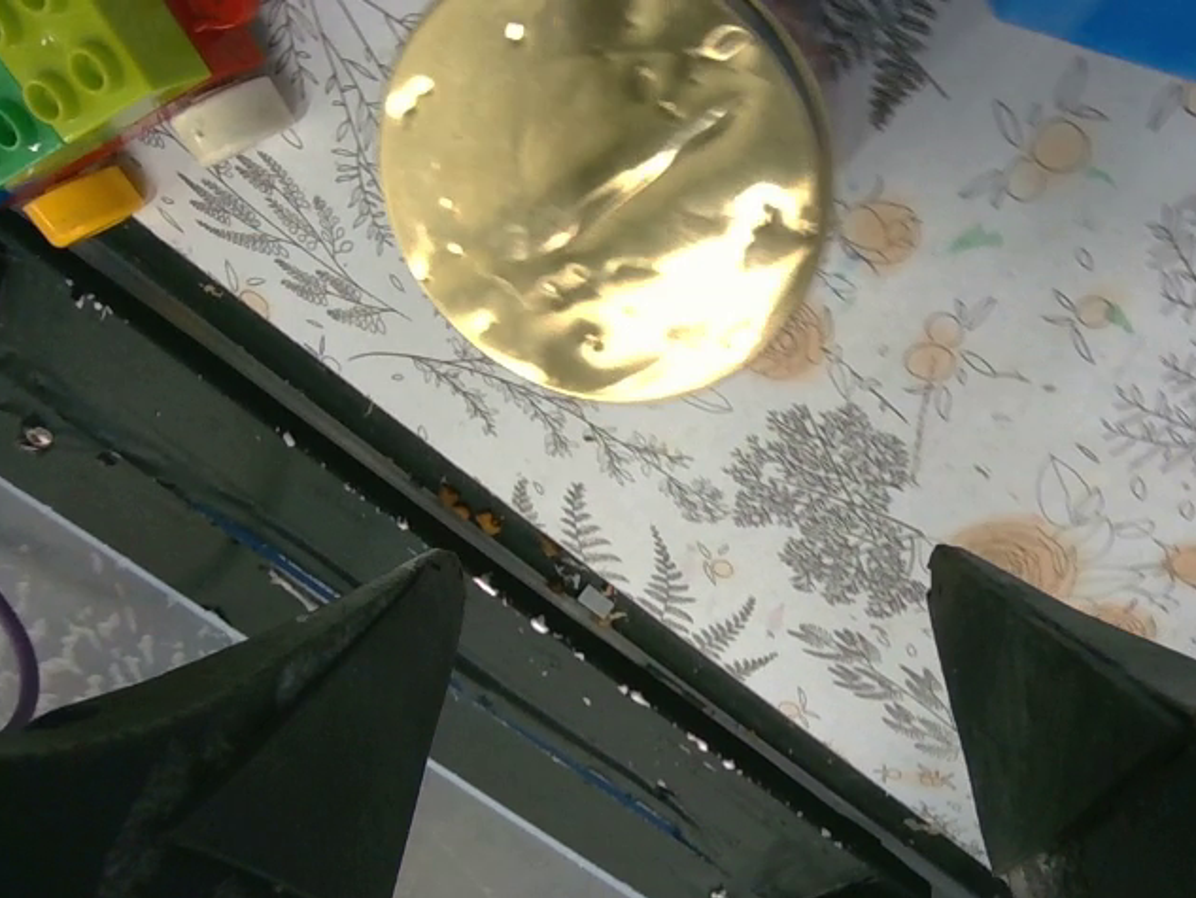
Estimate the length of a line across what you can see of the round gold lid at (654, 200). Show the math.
Real size ≈ 8.1 cm
Edge pixels: (388, 200), (826, 200)
Size in pixels = 826 - 388 = 438 px
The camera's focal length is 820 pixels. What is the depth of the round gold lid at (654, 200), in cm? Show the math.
Distance = focal length * real size / size in pixels = 820 * 8.1 / 438 = 15.2 cm
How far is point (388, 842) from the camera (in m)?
0.115
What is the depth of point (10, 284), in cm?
27.6
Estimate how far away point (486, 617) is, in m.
0.322
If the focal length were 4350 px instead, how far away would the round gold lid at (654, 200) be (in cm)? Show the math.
Distance = focal length * real size / size in pixels = 4350 * 8.1 / 438 = 80.4 cm
